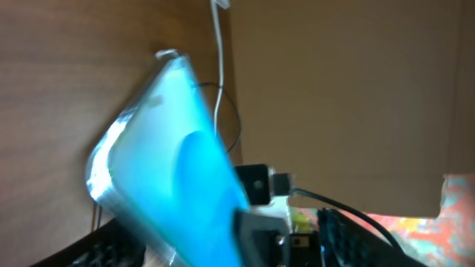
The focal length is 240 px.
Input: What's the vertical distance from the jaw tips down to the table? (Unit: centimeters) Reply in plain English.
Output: The fingertips are 29.5 centimeters off the table.
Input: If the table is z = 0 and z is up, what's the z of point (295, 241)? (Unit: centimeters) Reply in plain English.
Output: Relative to the table, the height of point (295, 241) is 30.1 centimeters.
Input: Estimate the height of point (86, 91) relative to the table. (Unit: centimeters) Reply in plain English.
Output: Relative to the table, the height of point (86, 91) is 0.0 centimeters.
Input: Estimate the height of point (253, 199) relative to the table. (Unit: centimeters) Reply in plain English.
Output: Point (253, 199) is 25.8 centimeters above the table.
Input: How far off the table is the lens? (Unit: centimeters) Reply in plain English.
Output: The lens's height over the table is 33.1 centimeters.
